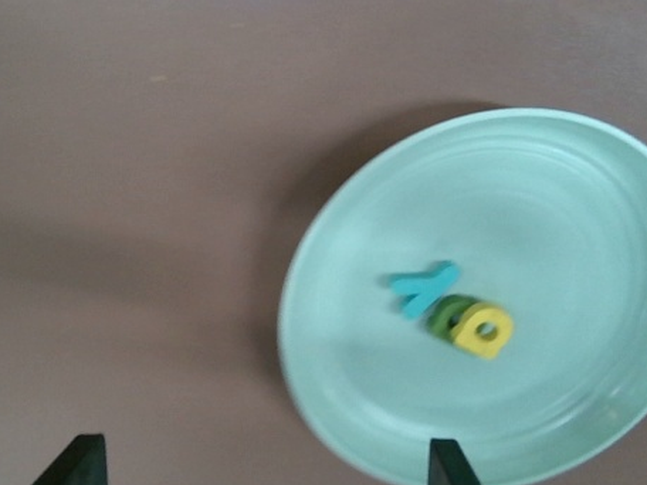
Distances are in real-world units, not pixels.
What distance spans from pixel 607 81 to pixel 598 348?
133 millimetres

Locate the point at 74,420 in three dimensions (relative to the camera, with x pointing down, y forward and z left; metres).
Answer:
(0.095, 0.287, 0.133)

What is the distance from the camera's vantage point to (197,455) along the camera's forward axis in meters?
0.300

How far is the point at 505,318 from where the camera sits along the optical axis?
263 millimetres

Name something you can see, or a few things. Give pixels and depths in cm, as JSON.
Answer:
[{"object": "green plate", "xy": [497, 297], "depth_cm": 27.5}]

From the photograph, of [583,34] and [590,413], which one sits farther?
[590,413]

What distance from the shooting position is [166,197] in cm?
24.9

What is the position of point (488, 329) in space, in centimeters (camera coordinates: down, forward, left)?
(4.3, 27.1, -8.1)

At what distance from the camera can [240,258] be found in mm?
262

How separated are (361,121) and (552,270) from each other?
0.120 metres

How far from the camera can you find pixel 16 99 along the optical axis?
9.02 inches

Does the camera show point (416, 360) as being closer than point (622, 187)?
No

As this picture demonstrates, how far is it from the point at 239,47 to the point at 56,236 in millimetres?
121

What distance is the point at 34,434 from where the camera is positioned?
288 mm

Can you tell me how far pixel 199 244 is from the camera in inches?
10.15

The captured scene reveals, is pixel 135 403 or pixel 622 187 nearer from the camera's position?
pixel 622 187

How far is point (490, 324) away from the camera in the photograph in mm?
270

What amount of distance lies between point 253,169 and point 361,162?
0.160 ft
